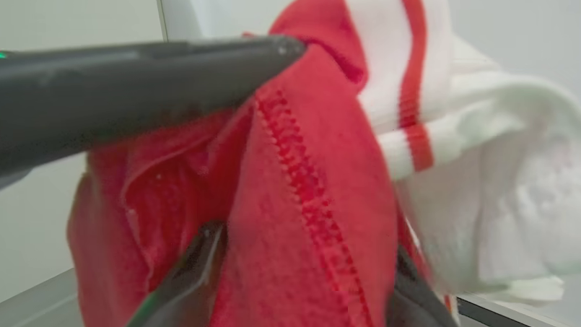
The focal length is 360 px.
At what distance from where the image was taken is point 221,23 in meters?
0.932

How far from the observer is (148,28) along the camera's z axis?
89.2cm

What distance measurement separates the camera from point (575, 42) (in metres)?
0.468

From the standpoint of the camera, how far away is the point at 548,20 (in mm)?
484

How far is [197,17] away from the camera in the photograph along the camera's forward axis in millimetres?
987

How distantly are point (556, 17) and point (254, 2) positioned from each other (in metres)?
0.592

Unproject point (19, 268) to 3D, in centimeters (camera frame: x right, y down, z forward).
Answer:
(-60.4, 23.2, 75.4)

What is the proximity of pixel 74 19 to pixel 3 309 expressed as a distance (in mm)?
651

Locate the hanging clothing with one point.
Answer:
[302, 209]

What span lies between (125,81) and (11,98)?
1.7 cm

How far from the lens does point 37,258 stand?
2.556ft

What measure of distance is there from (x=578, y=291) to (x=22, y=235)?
3.580ft

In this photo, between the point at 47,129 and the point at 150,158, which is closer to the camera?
the point at 47,129

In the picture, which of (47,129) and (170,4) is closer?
(47,129)

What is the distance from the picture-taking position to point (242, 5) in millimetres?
867

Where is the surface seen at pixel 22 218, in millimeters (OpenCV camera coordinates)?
(-580, 117, 748)

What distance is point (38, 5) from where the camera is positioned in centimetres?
71.2

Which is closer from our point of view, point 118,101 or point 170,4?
point 118,101
